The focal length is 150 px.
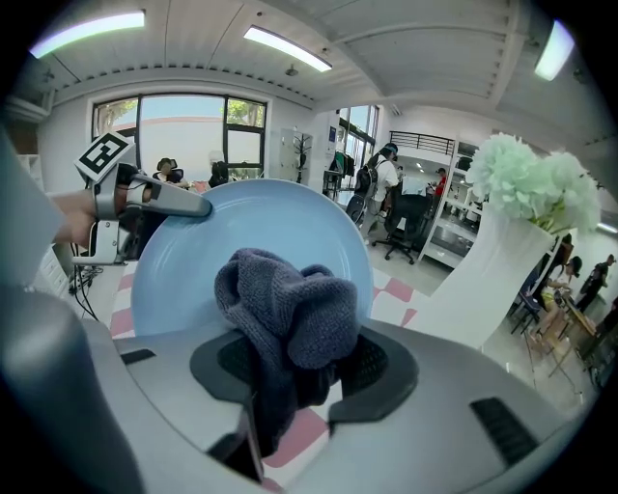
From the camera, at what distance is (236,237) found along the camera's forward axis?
0.18 m

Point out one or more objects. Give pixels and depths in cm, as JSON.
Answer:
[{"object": "bunched dark blue cloth", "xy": [285, 305], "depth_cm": 7.0}]

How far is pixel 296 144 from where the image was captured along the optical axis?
2.64m

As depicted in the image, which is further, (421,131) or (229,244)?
(421,131)

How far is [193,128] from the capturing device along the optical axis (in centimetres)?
185.8

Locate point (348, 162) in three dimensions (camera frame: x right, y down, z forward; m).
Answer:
(1.308, -2.552, 4.154)

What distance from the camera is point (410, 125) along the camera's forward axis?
3.74 metres

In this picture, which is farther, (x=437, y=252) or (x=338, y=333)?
(x=437, y=252)

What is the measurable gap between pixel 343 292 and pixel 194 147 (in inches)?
133.82

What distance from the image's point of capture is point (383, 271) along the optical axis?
1.63 metres

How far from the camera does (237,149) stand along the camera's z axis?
8.493ft

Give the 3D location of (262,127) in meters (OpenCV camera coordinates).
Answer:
(-0.994, -2.603, 2.695)

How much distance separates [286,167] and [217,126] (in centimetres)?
163.1

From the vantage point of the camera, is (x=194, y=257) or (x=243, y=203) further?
(x=243, y=203)

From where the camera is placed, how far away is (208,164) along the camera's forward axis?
91.25 inches

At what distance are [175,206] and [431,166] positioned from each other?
19.793ft

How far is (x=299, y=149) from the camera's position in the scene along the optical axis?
271.9 cm

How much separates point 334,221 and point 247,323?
0.15 meters
